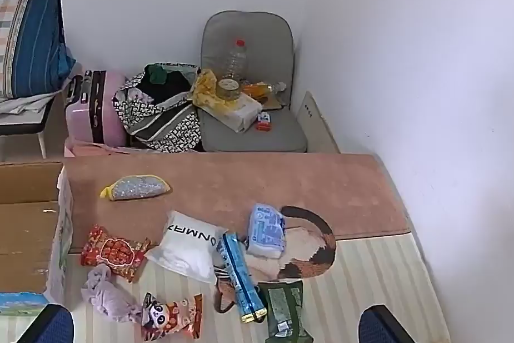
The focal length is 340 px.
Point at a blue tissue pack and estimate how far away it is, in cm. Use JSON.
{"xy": [266, 232], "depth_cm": 63.3}
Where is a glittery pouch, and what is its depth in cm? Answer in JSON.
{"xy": [135, 187], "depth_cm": 65.2}
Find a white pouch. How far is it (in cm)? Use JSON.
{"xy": [188, 246], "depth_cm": 57.4}
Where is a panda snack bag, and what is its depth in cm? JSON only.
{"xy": [171, 315], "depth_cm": 50.9}
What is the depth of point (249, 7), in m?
1.177
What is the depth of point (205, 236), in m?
0.587
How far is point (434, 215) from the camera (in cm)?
65.5
